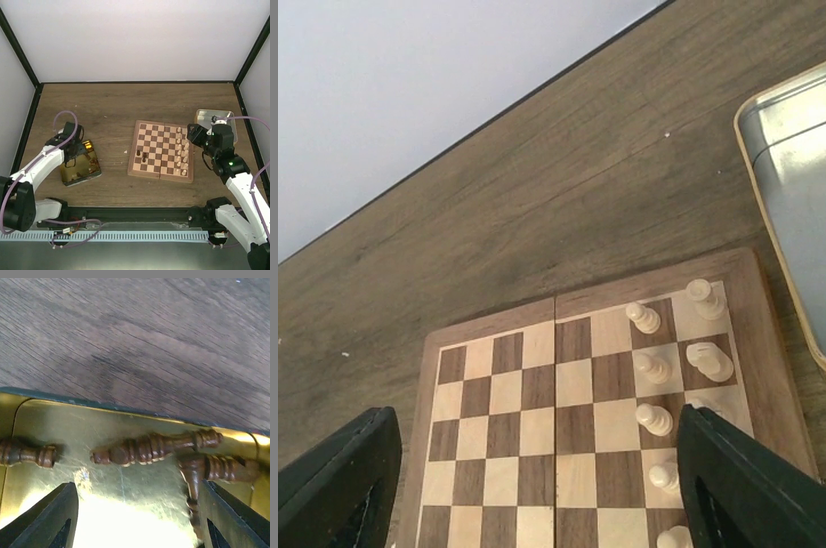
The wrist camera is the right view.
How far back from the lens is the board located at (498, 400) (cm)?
33.4 centimeters.
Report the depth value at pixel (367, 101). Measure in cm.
54.9 centimeters.
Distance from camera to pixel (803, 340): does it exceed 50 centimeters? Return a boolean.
False
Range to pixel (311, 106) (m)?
0.543 meters.
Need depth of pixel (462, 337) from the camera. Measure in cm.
38.5 centimeters.
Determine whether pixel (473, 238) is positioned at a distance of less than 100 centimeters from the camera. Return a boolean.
True
